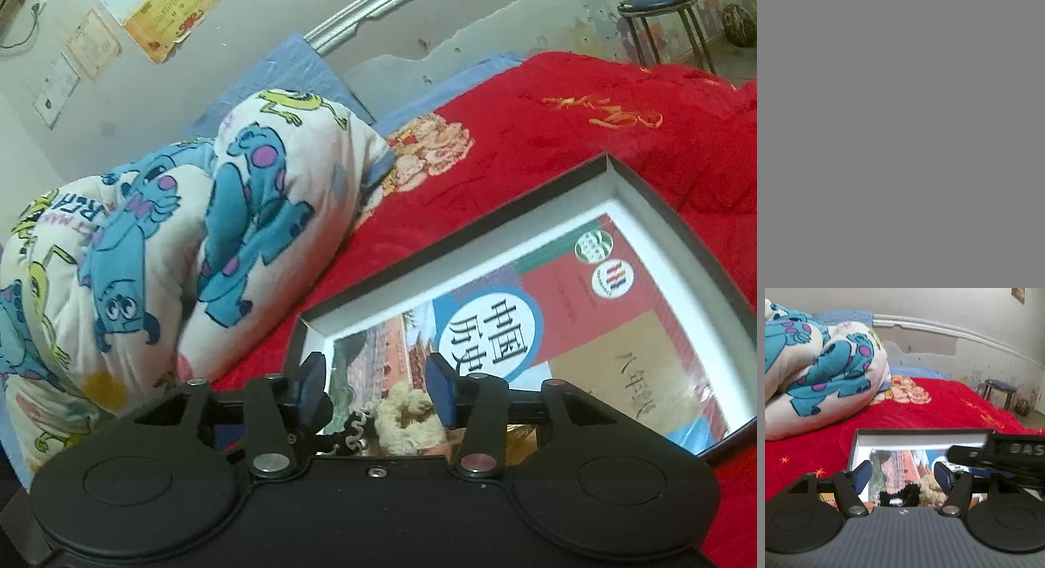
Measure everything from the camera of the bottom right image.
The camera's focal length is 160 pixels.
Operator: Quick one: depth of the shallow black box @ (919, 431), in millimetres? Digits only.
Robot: 327
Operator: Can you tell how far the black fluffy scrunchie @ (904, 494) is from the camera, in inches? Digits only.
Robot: 8.0
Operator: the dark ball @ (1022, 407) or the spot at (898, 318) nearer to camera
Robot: spot at (898, 318)
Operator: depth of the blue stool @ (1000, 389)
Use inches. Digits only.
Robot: 43.8
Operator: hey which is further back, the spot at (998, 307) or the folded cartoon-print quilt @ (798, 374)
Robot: spot at (998, 307)
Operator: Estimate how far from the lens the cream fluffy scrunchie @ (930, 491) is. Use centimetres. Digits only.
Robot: 21.0
